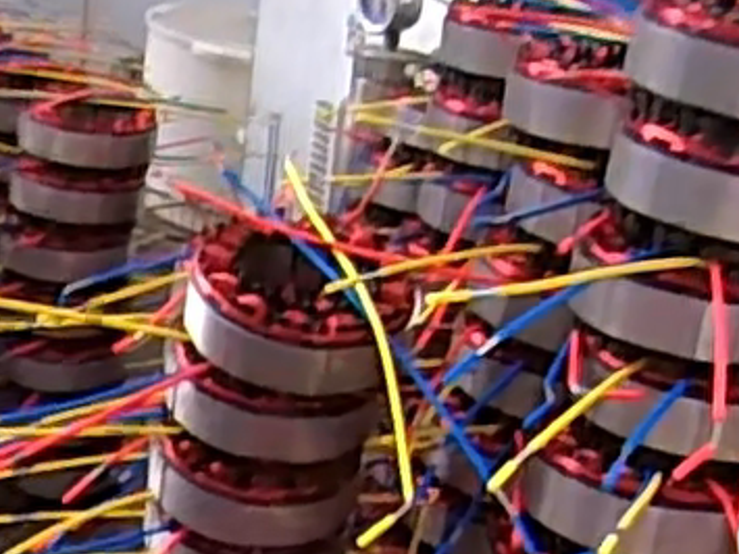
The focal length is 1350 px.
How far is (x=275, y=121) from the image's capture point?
1152mm

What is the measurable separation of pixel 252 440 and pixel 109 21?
117.7 centimetres

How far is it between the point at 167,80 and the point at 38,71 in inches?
19.26

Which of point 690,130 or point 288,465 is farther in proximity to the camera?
point 288,465

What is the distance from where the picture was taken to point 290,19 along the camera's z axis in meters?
1.127

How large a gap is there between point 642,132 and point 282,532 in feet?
0.684

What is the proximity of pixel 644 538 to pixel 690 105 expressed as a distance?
0.480ft

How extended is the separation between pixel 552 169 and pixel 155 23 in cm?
94.0

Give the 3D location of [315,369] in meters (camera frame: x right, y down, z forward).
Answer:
(-0.020, 0.034, 0.495)

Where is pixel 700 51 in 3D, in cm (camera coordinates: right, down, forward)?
(10.5, -7.2, 43.7)

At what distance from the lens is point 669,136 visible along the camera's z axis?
0.444 m

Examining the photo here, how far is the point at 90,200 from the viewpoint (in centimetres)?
84.2

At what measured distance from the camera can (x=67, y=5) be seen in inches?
63.84

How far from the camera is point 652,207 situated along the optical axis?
0.450 metres

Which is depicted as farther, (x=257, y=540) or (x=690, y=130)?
(x=257, y=540)

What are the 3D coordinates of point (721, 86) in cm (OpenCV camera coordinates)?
(11.2, -6.1, 44.0)

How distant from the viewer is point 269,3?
1.161 meters

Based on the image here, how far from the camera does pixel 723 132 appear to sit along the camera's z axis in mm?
437

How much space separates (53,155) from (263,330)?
0.393 m

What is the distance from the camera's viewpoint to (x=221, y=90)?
1.347 m
